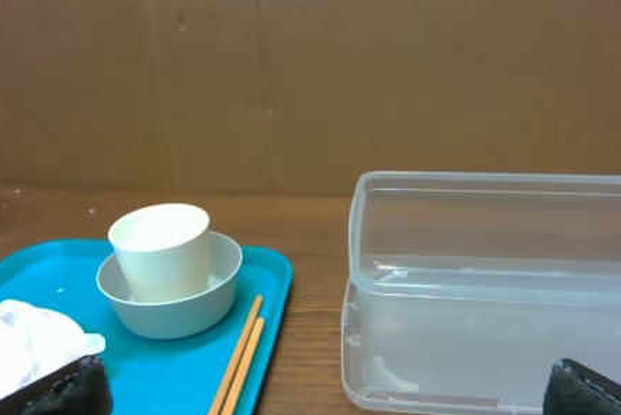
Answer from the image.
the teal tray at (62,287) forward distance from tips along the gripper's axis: 29.6 cm
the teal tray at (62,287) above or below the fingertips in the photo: Above
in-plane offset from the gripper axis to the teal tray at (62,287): Left: 25.6 cm, down: 17.5 cm
